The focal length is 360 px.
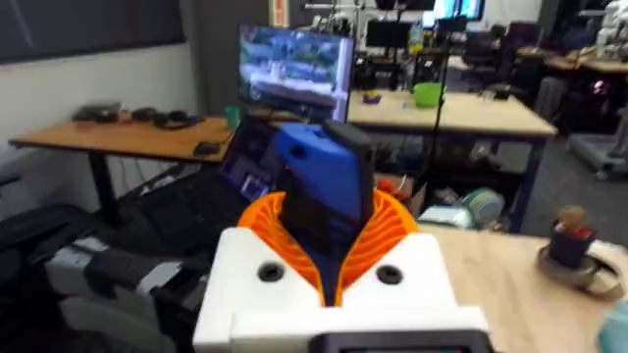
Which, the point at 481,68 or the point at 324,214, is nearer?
the point at 324,214

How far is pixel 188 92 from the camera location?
3403 mm

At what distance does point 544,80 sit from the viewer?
14.574 ft

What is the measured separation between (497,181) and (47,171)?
104.15 inches

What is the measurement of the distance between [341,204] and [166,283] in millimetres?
347

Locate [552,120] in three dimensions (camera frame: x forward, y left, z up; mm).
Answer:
(4316, -2821, 620)

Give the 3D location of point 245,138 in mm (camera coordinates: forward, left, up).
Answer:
(1091, 220, 100)

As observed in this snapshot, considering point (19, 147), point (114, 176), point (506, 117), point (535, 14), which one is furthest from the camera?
point (535, 14)

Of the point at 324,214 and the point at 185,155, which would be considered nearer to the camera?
the point at 324,214

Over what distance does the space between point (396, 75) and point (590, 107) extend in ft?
6.993

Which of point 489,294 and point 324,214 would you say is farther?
point 489,294

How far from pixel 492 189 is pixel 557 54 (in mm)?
4103

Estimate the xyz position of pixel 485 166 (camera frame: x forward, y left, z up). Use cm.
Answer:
(220.9, -102.5, 3.3)

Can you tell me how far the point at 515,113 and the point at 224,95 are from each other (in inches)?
96.57

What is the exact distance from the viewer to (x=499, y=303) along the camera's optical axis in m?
0.680

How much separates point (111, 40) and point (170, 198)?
203.3 cm

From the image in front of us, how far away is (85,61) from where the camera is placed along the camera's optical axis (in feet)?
7.580

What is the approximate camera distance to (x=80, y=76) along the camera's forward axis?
2.288 meters

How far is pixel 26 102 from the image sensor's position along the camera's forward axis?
198.1 centimetres

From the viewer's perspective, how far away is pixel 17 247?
4.101ft

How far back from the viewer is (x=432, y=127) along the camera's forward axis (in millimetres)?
2067

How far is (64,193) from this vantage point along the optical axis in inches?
88.74

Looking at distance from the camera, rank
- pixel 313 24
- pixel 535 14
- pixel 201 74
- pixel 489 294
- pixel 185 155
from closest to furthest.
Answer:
pixel 489 294 → pixel 185 155 → pixel 201 74 → pixel 313 24 → pixel 535 14
